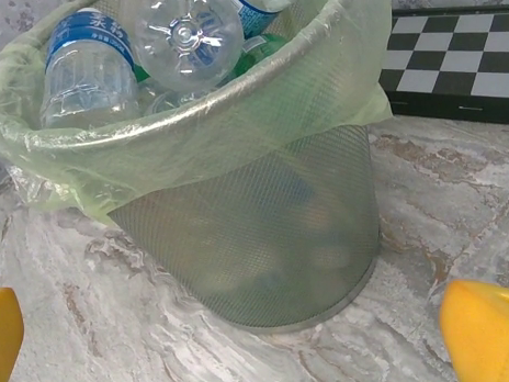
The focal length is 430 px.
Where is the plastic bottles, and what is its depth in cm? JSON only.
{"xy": [189, 33], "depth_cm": 23.5}
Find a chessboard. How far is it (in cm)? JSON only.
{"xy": [461, 59], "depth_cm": 50.9}
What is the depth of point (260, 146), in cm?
22.0
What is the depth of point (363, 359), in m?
0.355
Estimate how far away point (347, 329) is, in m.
0.377
